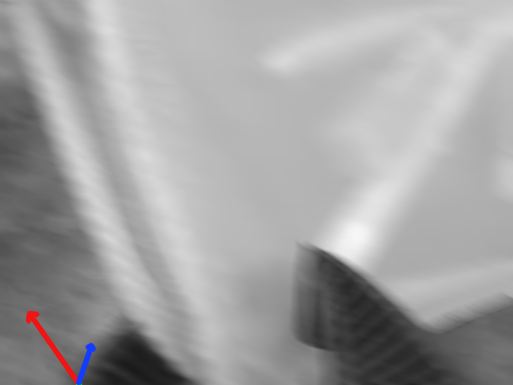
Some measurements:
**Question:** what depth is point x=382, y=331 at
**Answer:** About 4.1 in.

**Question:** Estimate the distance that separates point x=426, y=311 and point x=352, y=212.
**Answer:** About 1.6 in.

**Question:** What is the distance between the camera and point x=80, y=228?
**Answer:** About 8.2 in.

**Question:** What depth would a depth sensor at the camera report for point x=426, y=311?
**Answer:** About 7.8 in.

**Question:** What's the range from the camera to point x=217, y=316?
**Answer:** About 4.0 in.

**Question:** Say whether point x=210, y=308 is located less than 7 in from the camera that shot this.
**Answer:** Yes.

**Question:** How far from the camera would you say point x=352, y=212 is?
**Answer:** About 8.1 in.

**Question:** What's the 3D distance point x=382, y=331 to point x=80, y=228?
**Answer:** About 5.1 in.

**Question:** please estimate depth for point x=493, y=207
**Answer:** About 8.8 in.

